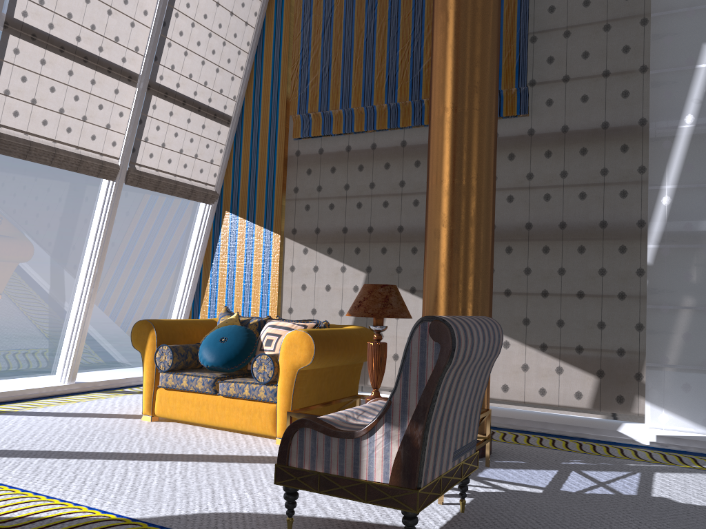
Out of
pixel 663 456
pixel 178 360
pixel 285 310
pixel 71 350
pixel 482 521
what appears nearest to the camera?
pixel 482 521

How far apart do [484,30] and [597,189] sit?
1998mm

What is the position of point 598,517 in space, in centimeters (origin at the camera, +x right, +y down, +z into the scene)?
(116, 123, 304)

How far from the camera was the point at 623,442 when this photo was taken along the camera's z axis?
489cm

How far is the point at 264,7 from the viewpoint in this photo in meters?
7.27

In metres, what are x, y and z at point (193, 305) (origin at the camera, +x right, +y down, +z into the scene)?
(-2.13, 0.42, 7.53)

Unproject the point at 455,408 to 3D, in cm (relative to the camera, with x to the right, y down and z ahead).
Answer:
(38, 59, 261)

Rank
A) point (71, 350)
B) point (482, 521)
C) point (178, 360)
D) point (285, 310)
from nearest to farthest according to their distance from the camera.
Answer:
point (482, 521), point (178, 360), point (71, 350), point (285, 310)

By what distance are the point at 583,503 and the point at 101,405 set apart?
425cm

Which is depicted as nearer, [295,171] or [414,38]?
[414,38]

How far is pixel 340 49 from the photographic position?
6671mm

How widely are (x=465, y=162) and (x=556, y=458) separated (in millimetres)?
2146

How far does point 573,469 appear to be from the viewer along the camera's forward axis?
3.95 meters

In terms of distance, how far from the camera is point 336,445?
2528 mm

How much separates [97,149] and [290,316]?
2627 millimetres

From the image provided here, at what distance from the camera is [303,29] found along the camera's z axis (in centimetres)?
692

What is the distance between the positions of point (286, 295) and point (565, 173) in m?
3.26

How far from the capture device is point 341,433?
2501 millimetres

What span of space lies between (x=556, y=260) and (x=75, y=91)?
4642mm

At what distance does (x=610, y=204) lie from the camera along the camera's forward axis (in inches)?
215

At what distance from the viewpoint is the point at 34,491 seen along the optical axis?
310 centimetres

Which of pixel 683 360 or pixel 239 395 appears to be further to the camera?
pixel 683 360

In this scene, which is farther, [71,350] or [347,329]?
[71,350]
